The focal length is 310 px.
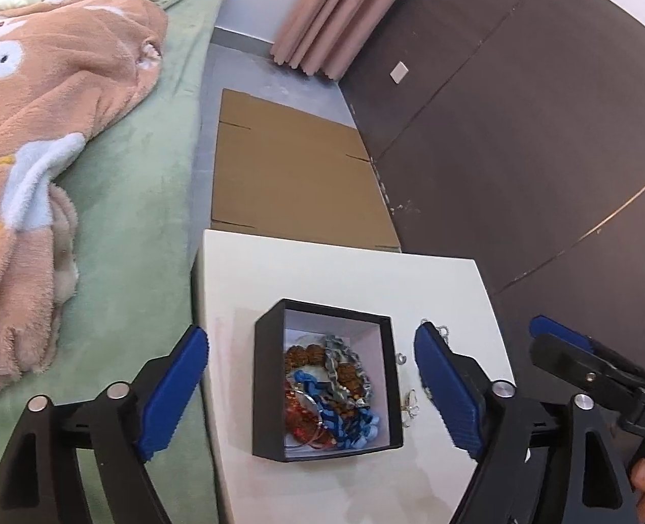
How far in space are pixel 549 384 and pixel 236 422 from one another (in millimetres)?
805

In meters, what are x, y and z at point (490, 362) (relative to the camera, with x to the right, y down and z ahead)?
(0.256, 0.155, 0.409)

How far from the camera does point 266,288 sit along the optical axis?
0.290 metres

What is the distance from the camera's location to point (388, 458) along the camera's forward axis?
263 mm

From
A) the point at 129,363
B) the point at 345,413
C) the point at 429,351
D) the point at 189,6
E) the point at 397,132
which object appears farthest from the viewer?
the point at 397,132

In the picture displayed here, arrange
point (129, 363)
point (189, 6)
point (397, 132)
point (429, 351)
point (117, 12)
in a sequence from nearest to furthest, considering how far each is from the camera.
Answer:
point (429, 351)
point (129, 363)
point (117, 12)
point (189, 6)
point (397, 132)

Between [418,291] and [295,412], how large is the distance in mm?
245

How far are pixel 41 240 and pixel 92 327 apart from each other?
0.079 m

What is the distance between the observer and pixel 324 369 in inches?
10.56

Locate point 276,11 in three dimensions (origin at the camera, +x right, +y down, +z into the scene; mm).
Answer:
(-222, -1268, 1197)

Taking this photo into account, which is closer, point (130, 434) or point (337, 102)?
point (130, 434)

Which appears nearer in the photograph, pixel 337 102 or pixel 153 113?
pixel 153 113

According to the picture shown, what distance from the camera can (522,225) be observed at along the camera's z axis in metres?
0.752

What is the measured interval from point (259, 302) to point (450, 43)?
1.258 m

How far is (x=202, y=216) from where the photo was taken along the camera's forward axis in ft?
2.660

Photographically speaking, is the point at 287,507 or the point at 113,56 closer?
the point at 287,507

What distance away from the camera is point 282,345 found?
207 mm

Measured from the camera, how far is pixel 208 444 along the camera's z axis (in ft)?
0.665

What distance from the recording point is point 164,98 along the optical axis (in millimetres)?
344

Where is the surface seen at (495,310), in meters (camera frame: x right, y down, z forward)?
(0.506, 0.147, 0.806)

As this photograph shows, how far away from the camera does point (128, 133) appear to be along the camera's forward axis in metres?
0.288

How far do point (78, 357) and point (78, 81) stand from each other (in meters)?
0.288

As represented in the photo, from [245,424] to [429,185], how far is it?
1.041 meters
